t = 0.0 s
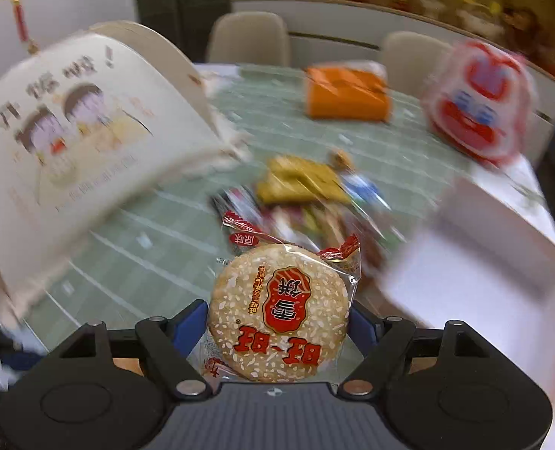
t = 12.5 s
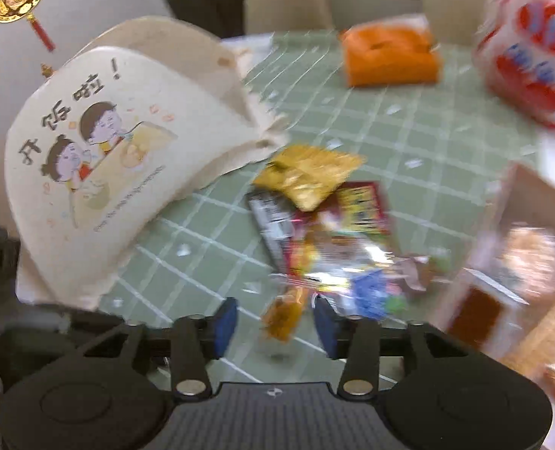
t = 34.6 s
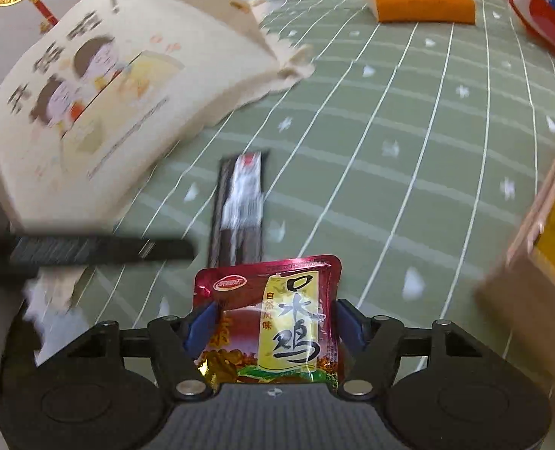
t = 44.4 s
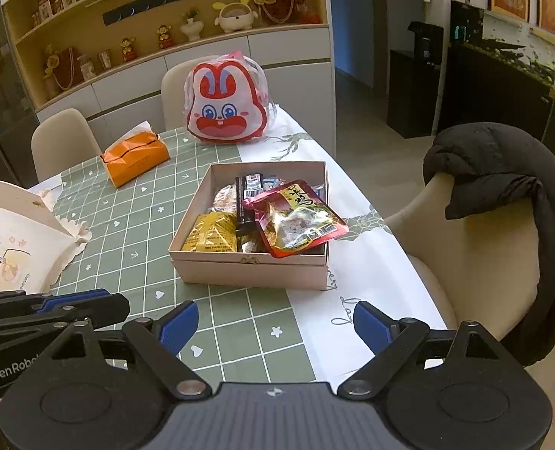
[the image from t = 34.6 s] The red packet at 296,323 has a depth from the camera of 12 centimetres.
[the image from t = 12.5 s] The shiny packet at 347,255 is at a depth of 24 centimetres.
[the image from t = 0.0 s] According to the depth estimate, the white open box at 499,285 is 25 centimetres from the camera.
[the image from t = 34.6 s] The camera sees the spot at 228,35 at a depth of 26 centimetres.
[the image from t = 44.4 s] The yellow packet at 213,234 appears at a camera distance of 37 centimetres.
